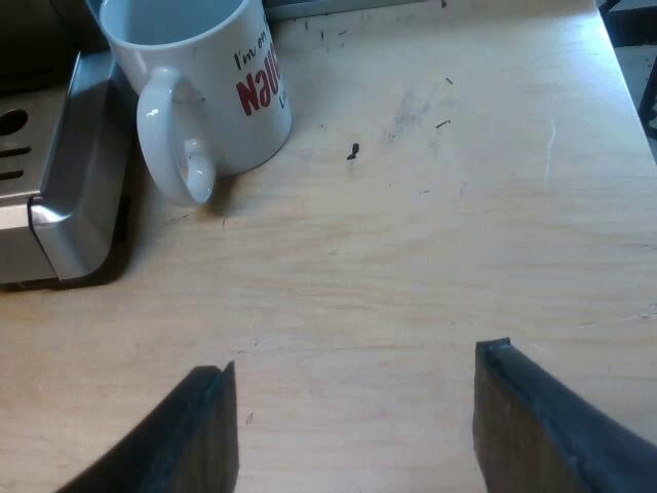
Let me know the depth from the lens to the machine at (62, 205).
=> ~0.307 m
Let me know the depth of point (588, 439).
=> ~0.083 m
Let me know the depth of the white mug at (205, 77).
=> ~0.310 m
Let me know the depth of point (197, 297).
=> ~0.329 m
